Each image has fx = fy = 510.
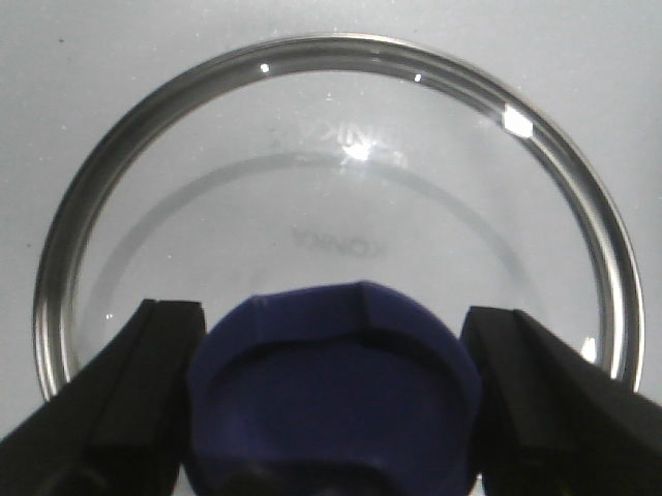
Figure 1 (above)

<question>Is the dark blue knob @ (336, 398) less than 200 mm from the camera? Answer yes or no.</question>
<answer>Yes.</answer>
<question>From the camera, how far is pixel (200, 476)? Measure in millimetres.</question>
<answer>80</answer>
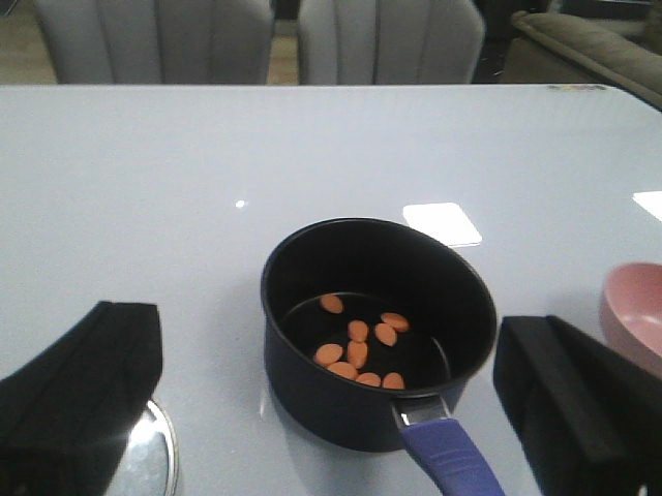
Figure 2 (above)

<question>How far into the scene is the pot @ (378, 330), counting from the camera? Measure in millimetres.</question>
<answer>434</answer>
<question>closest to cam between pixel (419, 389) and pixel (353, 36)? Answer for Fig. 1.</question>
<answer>pixel (419, 389)</answer>
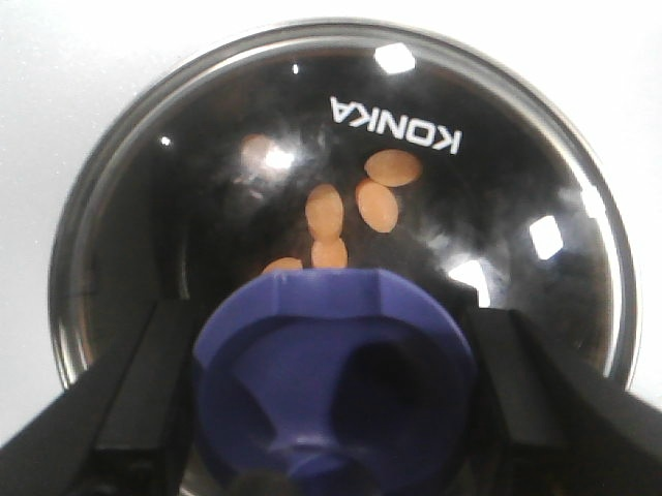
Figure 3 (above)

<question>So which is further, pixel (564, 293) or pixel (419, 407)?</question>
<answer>pixel (564, 293)</answer>
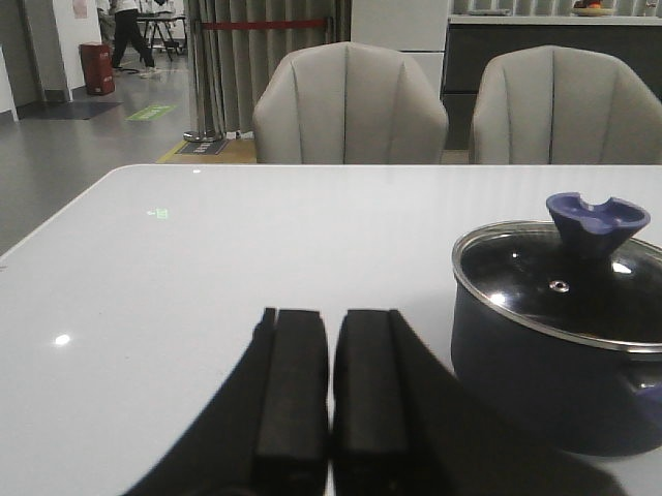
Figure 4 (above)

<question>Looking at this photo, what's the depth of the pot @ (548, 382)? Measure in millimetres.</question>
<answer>301</answer>
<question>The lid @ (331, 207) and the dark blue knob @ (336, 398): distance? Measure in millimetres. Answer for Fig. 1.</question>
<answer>105</answer>
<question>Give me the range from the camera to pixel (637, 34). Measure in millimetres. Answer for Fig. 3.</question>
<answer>231</answer>
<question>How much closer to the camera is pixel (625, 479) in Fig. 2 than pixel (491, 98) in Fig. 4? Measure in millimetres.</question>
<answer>1168</answer>
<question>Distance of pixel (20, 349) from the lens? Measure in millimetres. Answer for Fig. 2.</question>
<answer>389</answer>
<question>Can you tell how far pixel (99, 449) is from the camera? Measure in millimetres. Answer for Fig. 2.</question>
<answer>73</answer>
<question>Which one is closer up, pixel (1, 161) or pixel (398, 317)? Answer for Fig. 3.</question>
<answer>pixel (398, 317)</answer>
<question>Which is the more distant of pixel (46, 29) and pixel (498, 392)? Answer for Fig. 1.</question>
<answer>pixel (46, 29)</answer>
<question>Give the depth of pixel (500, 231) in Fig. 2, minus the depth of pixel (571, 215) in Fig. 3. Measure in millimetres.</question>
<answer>440</answer>
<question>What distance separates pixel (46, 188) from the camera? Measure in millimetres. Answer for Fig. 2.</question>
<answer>547</answer>
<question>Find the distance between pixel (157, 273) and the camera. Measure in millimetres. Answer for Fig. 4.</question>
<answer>527</answer>
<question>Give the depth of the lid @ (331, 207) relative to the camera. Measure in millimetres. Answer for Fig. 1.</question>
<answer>182</answer>
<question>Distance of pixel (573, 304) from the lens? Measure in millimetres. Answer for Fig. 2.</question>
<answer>501</answer>
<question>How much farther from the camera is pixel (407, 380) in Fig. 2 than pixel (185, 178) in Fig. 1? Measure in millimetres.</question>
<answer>220</answer>
